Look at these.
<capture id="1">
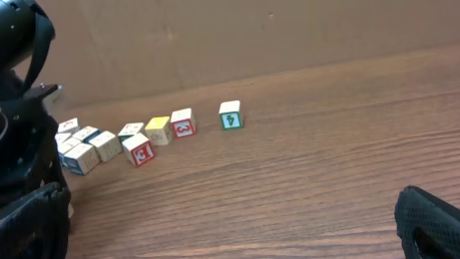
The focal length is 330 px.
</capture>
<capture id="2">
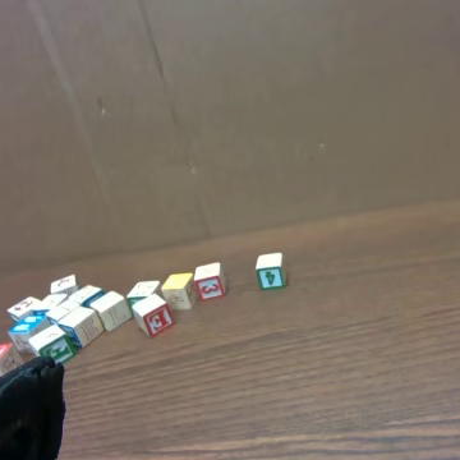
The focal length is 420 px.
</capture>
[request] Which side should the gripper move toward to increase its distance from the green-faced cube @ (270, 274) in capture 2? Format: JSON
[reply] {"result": "right"}
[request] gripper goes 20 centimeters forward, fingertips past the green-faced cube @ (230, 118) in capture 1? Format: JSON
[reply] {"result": false}
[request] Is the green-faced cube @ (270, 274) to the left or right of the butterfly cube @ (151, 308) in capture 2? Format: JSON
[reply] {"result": "right"}
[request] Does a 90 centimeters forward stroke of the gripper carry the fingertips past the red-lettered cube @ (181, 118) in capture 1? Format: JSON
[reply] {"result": true}
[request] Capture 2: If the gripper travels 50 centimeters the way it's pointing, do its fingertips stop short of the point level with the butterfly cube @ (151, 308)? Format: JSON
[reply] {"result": false}
